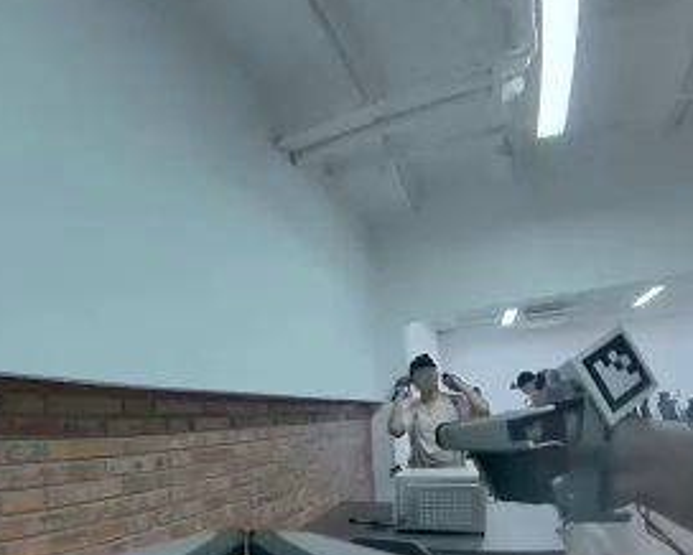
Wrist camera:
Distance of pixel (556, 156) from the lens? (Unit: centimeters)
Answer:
352.7
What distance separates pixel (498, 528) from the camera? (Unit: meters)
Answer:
1.622
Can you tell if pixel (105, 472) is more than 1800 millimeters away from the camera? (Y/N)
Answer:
N
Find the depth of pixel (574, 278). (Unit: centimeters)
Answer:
320.9
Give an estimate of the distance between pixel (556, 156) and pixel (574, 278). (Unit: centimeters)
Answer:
112.7
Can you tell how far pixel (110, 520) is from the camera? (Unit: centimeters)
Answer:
75.7
